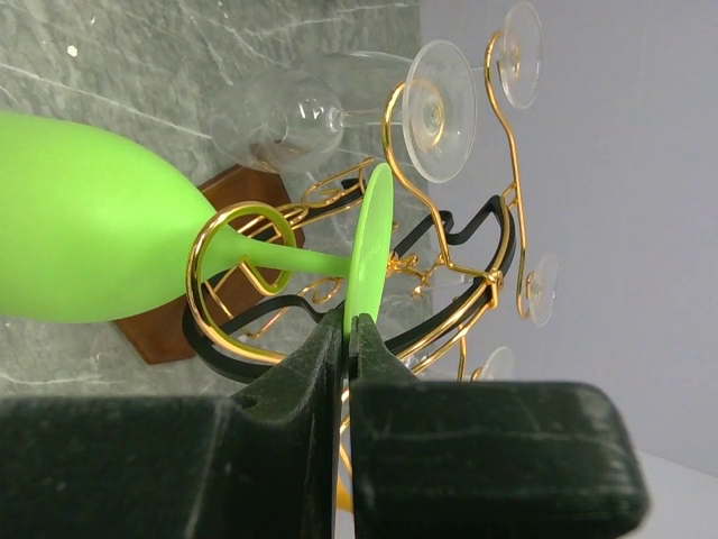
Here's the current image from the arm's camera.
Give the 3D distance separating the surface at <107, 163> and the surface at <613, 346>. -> roughly 63.8 centimetres
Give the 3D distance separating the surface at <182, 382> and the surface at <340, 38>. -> roughly 43.2 centimetres
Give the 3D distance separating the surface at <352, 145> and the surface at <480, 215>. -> roughly 27.7 centimetres
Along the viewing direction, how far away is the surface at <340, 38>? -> 53.5 centimetres or so.
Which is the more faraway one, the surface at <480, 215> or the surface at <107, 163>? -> The surface at <480, 215>, I'd say.
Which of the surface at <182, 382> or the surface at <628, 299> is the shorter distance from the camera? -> I'd say the surface at <182, 382>.
